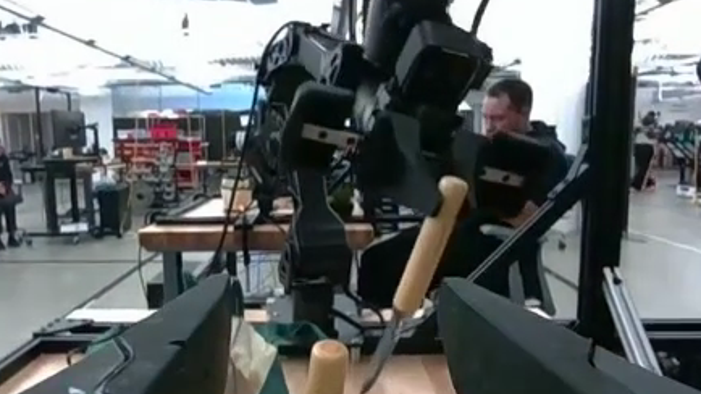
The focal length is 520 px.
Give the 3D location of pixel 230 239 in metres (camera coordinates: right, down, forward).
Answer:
(-0.393, 0.138, 1.662)

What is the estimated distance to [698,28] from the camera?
4.568 meters

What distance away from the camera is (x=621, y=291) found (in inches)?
26.05

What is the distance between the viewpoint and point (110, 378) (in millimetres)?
61

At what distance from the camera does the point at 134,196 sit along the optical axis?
522.3cm

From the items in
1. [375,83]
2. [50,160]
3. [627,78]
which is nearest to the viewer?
[375,83]

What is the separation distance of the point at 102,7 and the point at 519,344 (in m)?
5.405

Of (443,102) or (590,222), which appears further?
(590,222)

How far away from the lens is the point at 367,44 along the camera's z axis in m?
0.425

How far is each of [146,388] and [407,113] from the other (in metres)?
0.338

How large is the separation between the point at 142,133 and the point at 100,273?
1607mm

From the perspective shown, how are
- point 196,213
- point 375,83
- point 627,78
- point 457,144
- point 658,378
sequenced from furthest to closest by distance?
1. point 196,213
2. point 627,78
3. point 375,83
4. point 457,144
5. point 658,378

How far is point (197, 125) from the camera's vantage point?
16.708 ft

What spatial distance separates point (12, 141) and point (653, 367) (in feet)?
19.232

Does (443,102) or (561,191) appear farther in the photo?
(561,191)

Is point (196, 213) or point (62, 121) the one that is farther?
point (62, 121)

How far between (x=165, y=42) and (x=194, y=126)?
32.64 inches

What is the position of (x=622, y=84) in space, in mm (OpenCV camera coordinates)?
(318, -132, 657)

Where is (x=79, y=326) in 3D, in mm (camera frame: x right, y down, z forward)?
(-386, 185, 700)

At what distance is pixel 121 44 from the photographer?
15.446ft

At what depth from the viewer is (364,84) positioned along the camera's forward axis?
44.0cm

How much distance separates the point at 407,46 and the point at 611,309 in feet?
1.510

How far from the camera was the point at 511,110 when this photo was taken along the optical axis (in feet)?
6.756
